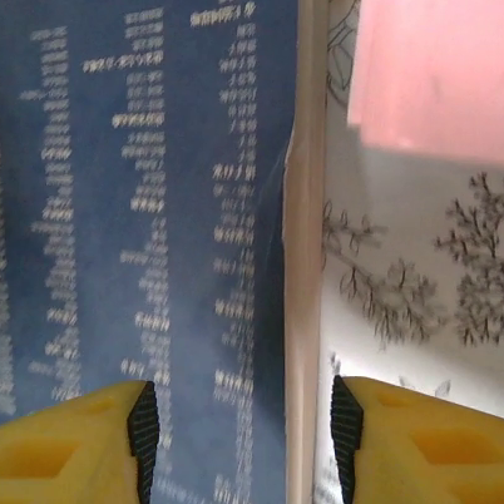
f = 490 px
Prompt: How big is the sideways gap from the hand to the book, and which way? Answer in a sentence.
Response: Lining my fingers up with the book takes a sideways move of 1.3 inches to the left.

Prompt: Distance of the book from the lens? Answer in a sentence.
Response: Seen from the camera, the book lies at a depth of 4.9 inches.

